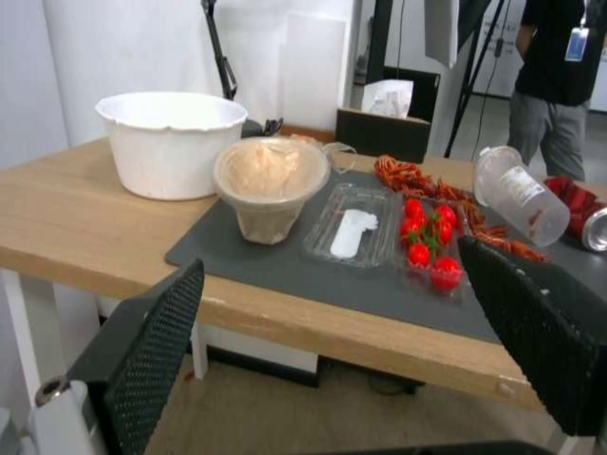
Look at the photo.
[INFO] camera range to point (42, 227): 39.2 centimeters
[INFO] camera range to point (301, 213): 48.5 centimeters
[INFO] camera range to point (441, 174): 73.9 centimeters
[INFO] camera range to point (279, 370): 124.0 centimeters
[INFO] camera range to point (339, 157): 75.5 centimeters
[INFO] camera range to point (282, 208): 34.3 centimeters
